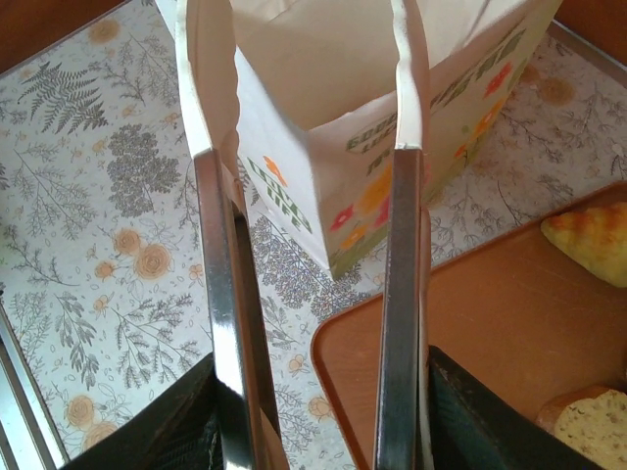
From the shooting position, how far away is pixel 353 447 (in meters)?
0.33

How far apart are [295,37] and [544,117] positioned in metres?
0.33

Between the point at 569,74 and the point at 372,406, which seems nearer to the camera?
the point at 372,406

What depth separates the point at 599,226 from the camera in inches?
13.34

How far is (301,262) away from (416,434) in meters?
0.32

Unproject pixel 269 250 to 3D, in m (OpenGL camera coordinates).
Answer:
(-0.048, -0.012, -0.405)

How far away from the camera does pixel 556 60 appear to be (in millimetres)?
450

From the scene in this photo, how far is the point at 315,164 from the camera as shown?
17.0 centimetres

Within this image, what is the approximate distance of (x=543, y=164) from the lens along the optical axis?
0.41 m

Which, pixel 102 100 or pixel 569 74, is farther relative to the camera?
pixel 102 100

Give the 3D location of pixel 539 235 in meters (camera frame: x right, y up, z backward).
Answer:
(0.224, 0.003, -0.378)

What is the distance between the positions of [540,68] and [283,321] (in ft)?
1.37

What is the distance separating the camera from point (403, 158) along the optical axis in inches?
3.76

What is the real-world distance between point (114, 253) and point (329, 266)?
0.25 m

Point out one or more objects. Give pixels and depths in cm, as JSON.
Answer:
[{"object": "board", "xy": [490, 323], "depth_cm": 35.5}, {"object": "croissant", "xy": [593, 240], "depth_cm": 33.8}]

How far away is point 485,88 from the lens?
24.4 cm

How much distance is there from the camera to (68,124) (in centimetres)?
48.9

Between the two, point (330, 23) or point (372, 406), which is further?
point (372, 406)
